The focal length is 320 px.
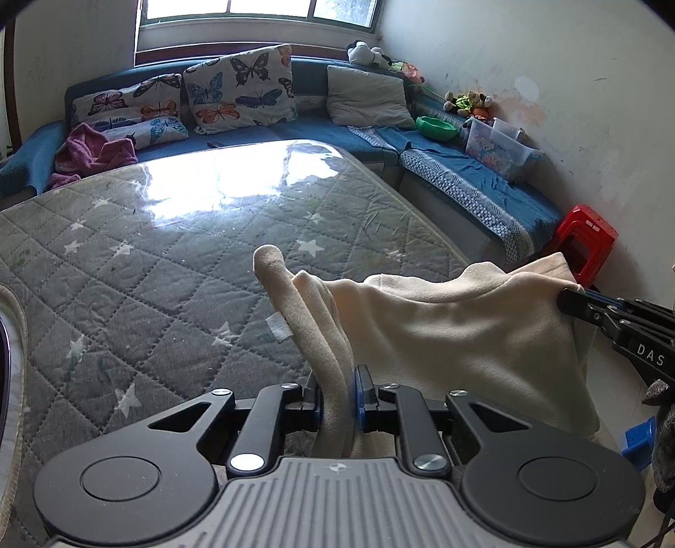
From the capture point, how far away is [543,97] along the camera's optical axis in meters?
1.30

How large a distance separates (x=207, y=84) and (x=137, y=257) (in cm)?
153.5

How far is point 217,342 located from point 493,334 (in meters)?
0.19

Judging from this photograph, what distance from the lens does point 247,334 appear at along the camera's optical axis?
0.742ft

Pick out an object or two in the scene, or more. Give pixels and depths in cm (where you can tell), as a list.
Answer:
- red stool (587, 239): 115.7 cm
- clear box (502, 151)
- table (168, 236): 28.2 cm
- cream fleece garment (442, 323): 19.3 cm
- green bowl (436, 129): 165.0 cm
- purple cloth (93, 153): 88.5 cm

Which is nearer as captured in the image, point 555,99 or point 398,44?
point 555,99

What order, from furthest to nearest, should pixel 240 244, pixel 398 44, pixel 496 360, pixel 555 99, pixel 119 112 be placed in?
pixel 398 44 → pixel 555 99 → pixel 119 112 → pixel 240 244 → pixel 496 360

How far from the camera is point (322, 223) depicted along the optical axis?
34.1 cm

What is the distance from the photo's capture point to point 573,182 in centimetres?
135.7

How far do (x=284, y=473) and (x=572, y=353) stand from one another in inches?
8.60

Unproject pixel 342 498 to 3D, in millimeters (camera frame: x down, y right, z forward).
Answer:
(38, 1, 51)

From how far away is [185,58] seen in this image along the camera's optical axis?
1.28 m

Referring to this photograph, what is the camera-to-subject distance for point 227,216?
31.9cm

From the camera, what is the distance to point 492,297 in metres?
0.19

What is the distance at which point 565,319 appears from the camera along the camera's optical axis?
186 millimetres

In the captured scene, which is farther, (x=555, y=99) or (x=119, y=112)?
(x=555, y=99)

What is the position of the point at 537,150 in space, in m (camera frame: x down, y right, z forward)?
(-0.831, 1.119, 1.365)

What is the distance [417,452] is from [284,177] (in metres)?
0.40
